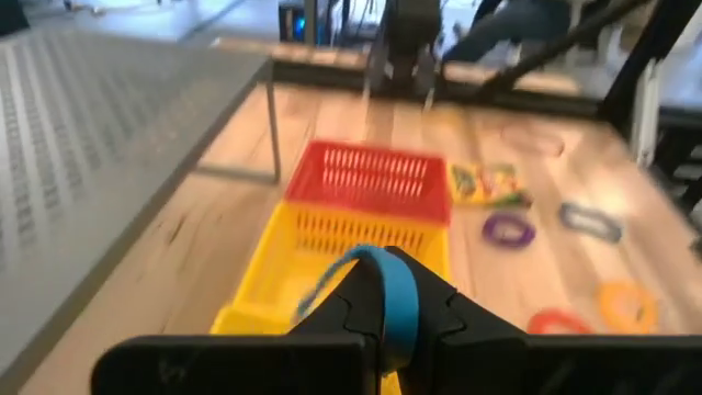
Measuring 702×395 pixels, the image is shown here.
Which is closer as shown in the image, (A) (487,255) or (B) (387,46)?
(A) (487,255)

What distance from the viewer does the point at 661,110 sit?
60.0cm

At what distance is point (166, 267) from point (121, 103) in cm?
15.5

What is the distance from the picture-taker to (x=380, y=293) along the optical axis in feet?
0.243

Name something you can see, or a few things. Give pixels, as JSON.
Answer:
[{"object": "thin blue band", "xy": [397, 295]}]

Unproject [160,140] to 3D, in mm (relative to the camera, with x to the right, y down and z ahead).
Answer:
(-118, -37, 216)

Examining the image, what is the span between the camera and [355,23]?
9.024ft

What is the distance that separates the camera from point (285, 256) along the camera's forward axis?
0.332 metres

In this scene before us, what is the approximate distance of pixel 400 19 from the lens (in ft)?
1.727

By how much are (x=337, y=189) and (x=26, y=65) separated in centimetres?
29.6

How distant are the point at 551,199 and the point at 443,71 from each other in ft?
1.023

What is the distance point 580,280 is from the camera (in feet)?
1.155

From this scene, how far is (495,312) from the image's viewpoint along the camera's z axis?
319mm

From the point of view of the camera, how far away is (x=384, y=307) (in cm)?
7.0

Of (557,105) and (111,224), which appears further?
(557,105)

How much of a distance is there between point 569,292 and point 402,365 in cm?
33.6

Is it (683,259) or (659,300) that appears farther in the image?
(683,259)

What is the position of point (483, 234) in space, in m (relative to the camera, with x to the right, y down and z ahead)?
(0.143, 0.037, 0.389)
